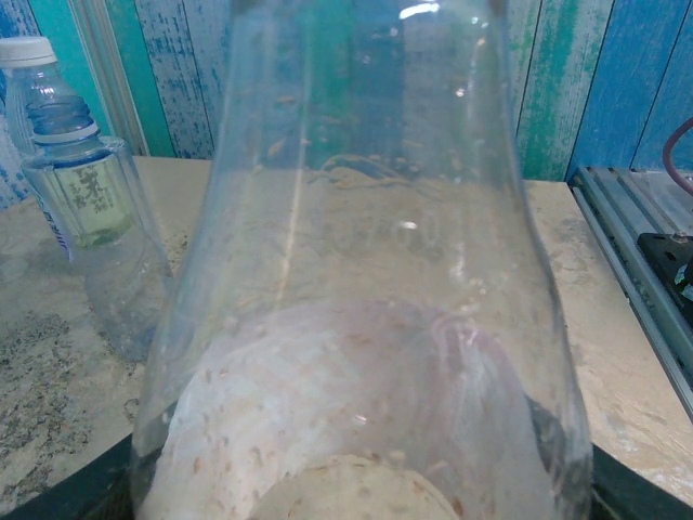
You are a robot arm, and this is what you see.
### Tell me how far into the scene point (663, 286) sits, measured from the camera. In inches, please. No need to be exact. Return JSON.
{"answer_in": 15}

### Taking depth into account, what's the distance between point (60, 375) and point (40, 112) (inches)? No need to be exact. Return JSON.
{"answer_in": 7}

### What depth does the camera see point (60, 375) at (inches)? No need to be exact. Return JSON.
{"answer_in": 12}

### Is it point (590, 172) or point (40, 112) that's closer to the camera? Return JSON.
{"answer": "point (40, 112)"}

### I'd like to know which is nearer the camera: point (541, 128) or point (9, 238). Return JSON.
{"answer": "point (9, 238)"}

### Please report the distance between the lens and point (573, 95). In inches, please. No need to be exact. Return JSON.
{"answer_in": 22}

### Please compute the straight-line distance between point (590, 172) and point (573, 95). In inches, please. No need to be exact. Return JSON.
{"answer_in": 4}

